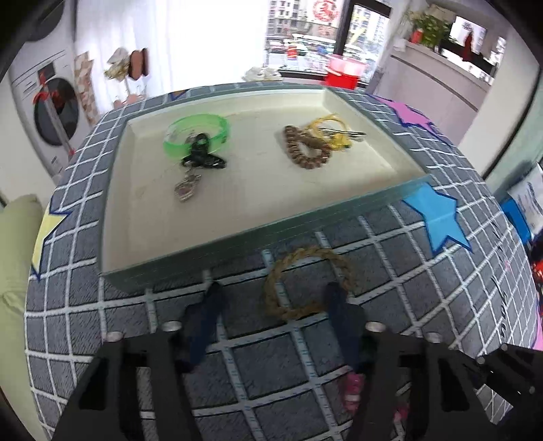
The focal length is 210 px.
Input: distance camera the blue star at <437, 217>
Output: 182 mm
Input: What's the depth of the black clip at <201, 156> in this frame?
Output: 166 mm
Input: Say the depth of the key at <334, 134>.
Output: 218 mm
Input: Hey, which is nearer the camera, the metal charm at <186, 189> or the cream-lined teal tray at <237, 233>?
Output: The cream-lined teal tray
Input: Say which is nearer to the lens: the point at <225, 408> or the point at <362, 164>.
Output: The point at <225, 408>
